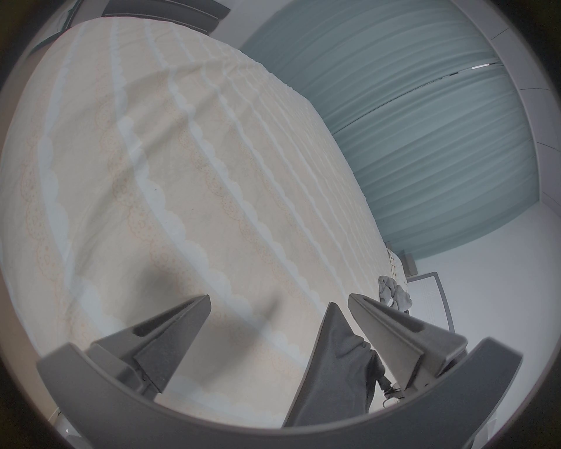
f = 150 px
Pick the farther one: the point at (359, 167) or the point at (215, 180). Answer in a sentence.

Ranking the point at (359, 167) and the point at (215, 180) by depth, the farther comes out as the point at (359, 167).

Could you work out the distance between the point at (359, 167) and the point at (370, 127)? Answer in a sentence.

The point at (359, 167) and the point at (370, 127) sit about 385 mm from each other.

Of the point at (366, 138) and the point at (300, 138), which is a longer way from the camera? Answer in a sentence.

Ranking the point at (366, 138) and the point at (300, 138) by depth, the farther comes out as the point at (366, 138).

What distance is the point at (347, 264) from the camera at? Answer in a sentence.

Relative to the camera, the point at (347, 264) sits at a depth of 326 mm.

